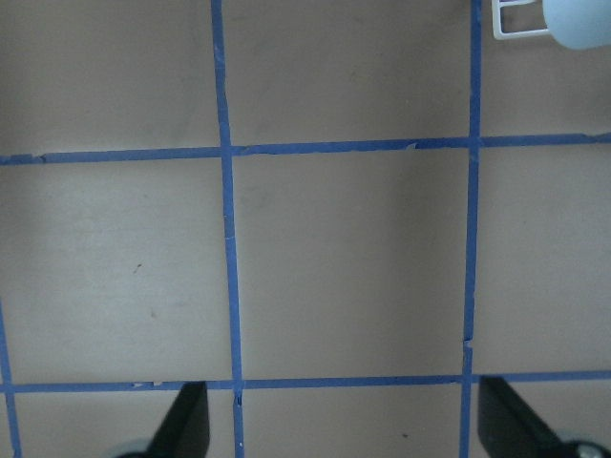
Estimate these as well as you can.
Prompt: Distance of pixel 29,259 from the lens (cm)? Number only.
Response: 45.2

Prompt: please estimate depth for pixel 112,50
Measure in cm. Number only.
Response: 41.8

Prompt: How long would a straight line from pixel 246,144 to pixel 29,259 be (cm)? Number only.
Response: 25.3

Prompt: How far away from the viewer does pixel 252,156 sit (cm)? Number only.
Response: 43.2

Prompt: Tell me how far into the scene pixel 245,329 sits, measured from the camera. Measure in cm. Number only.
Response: 46.0

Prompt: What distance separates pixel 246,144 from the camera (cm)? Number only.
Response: 43.0

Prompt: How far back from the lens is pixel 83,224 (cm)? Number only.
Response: 44.5

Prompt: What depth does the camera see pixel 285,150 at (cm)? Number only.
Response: 43.0

